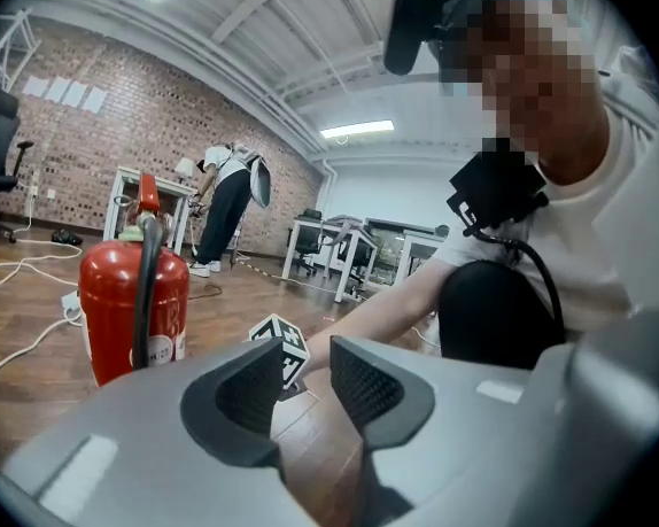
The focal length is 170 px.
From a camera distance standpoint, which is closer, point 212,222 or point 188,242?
point 212,222

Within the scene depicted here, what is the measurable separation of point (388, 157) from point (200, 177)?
3.001 m

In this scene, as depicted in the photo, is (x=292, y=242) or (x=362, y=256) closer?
(x=292, y=242)

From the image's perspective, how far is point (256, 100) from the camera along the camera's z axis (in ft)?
5.793

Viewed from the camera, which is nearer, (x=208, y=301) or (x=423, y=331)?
(x=208, y=301)

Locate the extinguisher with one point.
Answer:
[133,303]

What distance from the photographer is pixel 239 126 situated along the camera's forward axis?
1.862 m

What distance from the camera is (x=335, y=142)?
2918 millimetres

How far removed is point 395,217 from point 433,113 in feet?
5.942

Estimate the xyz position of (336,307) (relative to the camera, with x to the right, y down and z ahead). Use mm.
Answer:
(61, 346, 1354)

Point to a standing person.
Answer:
(226, 206)

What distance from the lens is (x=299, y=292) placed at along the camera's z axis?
4.825 ft

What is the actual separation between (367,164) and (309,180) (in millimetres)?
1230

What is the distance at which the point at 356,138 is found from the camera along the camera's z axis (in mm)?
2792

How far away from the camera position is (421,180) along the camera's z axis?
9.309ft

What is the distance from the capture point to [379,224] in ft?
10.632

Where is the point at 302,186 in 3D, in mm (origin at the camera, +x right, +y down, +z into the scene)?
(-528, -1548, 3260)

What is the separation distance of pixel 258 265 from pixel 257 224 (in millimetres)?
888

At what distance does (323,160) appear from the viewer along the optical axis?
308.4 cm
